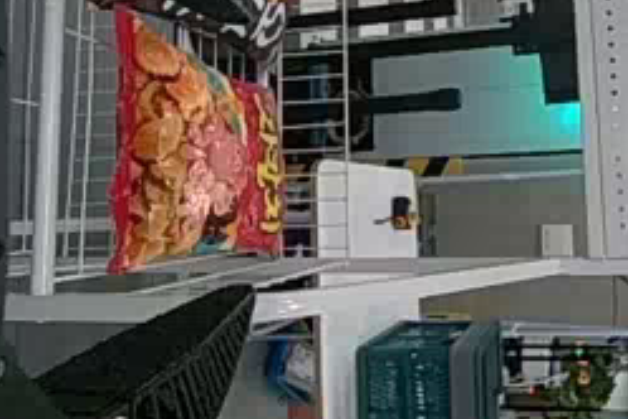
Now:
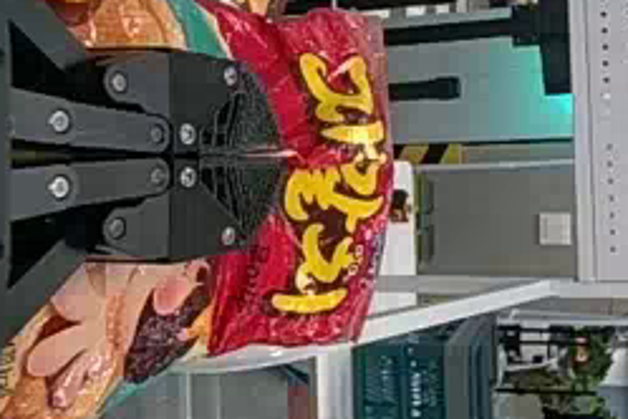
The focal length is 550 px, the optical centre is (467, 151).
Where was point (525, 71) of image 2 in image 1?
[525, 83]
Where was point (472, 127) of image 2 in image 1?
[474, 139]
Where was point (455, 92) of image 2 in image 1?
[456, 102]
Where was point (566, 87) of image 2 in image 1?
[568, 91]
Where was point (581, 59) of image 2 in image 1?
[586, 40]
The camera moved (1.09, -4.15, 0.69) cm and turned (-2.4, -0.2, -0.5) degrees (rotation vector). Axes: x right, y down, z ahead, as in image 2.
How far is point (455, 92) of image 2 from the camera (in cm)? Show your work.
Same point in image 1: (456, 102)
Lens distortion: small
With the camera's turn undone = (456, 102) rotated by (2.4, 0.2, 0.5) degrees = (458, 79)
Shift in y = 79 - 92 = -13 px
Pixels from centre = 79 - 151 = -72 px
Depth = (focal length * move down - pixels from centre * move ahead) / shift = (550 * (-4.15) - (-72) * 0.69) / (-13) = (-2282.5 - (-49.68)) / (-13) = -2232.82 / (-13) = 171.8 cm
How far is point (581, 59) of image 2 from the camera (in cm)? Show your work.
Same point in image 1: (586, 40)
Lens distortion: small
With the camera's turn undone = (586, 40) rotated by (2.4, 0.2, 0.5) degrees = (590, 17)
Shift in y = 17 - 59 = -42 px
Pixels from centre = 17 - 151 = -134 px
Depth = (focal length * move down - pixels from centre * move ahead) / shift = (550 * (-4.15) - (-134) * 0.69) / (-42) = (-2282.5 - (-92.46)) / (-42) = -2190.04 / (-42) = 52.1 cm
